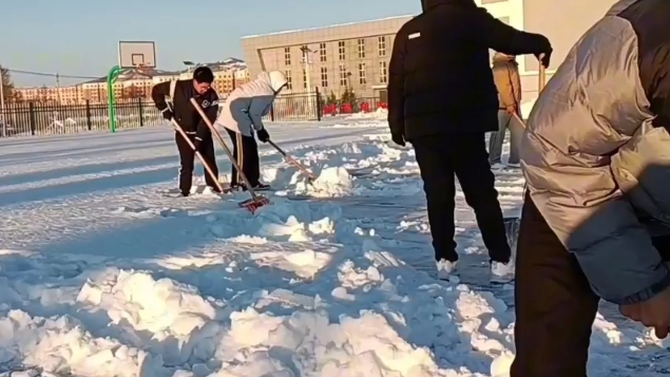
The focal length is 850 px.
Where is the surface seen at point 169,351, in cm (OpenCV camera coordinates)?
(-72, 71, 370)

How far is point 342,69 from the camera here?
211 feet

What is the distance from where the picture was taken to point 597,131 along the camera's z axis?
1707 millimetres

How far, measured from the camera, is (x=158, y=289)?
13.9 feet

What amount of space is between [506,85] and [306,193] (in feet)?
9.34

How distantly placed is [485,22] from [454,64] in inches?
11.1

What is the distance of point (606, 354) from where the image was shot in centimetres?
352

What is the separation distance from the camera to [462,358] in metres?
3.50

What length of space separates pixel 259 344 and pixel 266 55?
197 ft

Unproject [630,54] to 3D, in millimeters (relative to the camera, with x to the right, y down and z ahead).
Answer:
(559, -255, 1656)

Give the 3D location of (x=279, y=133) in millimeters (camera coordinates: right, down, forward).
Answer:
(-1500, -1467, 22662)

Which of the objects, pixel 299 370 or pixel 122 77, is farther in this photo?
pixel 122 77

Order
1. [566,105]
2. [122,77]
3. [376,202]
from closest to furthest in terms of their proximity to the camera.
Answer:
[566,105] → [376,202] → [122,77]

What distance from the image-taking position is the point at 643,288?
73.0 inches

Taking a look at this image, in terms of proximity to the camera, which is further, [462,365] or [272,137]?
[272,137]

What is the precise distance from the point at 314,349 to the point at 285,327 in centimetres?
20

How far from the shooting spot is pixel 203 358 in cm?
360

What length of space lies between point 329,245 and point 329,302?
1594 millimetres

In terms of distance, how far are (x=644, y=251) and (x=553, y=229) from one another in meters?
0.19

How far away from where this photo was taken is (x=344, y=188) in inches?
355

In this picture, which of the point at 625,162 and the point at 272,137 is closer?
the point at 625,162

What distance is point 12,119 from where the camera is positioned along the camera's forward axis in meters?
31.8

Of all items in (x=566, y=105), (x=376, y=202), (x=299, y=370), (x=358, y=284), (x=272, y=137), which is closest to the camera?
(x=566, y=105)
